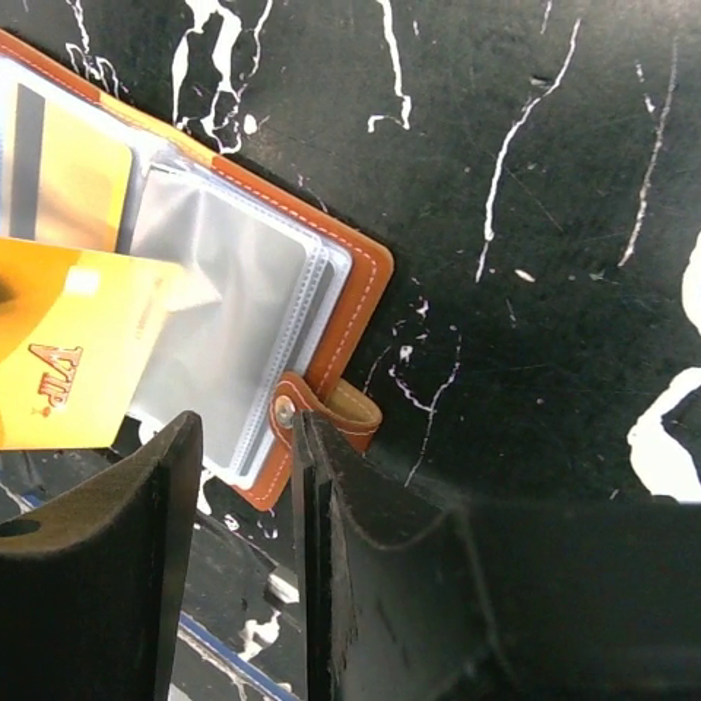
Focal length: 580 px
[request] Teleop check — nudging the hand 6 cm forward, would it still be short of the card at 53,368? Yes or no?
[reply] No
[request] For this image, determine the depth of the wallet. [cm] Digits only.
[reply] 18.1
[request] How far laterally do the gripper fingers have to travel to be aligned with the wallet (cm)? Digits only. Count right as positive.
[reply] -5.3
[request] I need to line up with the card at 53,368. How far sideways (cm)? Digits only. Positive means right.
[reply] -5.9
